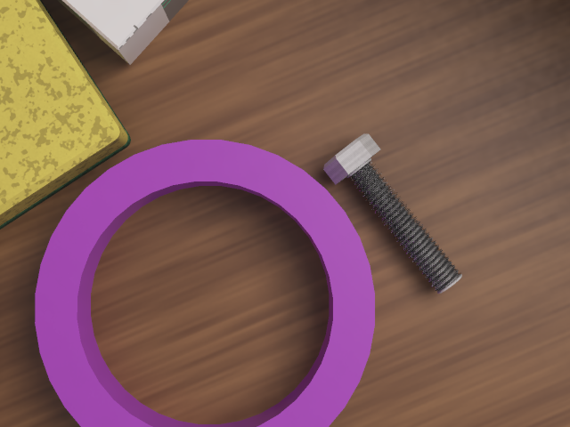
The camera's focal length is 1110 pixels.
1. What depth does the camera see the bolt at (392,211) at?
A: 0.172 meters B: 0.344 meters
B
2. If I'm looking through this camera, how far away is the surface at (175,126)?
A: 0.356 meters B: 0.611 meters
A
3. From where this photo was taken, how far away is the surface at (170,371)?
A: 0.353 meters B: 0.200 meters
A
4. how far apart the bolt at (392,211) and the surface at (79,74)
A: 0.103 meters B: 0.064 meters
A
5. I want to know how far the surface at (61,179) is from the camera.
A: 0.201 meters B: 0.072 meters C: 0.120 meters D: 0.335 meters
D
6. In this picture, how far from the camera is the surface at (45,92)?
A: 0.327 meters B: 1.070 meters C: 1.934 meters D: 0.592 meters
A
